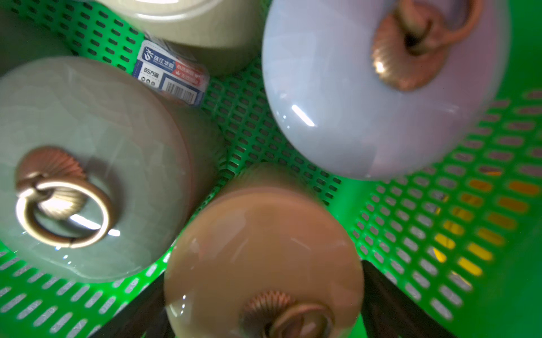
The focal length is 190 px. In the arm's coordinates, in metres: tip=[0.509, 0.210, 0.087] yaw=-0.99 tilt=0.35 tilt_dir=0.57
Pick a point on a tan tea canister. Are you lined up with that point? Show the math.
Tan tea canister: pixel (263, 248)
Spot straight below the gripper: (268, 273)
Error right in the picture ≈ -0.001 m
Error up in the picture ≈ 0.027 m
Picture right, in the arm's axes = (cos(yaw), sin(yaw)) = (cos(-0.99), sin(-0.99)) = (0.549, -0.836)
Picture up, in the arm's axes = (-sin(yaw), cos(yaw)) = (0.836, 0.549)
Move = error right * picture right + error up * picture up = -0.001 * (0.549, -0.836) + 0.027 * (0.836, 0.549) = (0.022, 0.016) m
Target = tip + move = (0.509, 0.210) + (0.022, 0.016) = (0.531, 0.226) m
Length of the move = sqrt(0.022^2 + 0.016^2) = 0.027 m
Lined up (within 0.02 m)? 0.027 >= 0.02, so no
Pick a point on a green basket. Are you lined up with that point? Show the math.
Green basket: pixel (439, 220)
Spot straight below the gripper: (268, 273)
Error right in the picture ≈ 0.089 m
Error up in the picture ≈ 0.024 m
Picture right, in the arm's axes = (cos(yaw), sin(yaw)) = (cos(-0.99), sin(-0.99)) = (0.549, -0.836)
Picture up, in the arm's axes = (-sin(yaw), cos(yaw)) = (0.836, 0.549)
Move = error right * picture right + error up * picture up = 0.089 * (0.549, -0.836) + 0.024 * (0.836, 0.549) = (0.069, -0.061) m
Target = tip + move = (0.509, 0.210) + (0.069, -0.061) = (0.578, 0.149) m
Length of the move = sqrt(0.069^2 + (-0.061)^2) = 0.092 m
Lined up (within 0.02 m)? 0.092 >= 0.02, so no
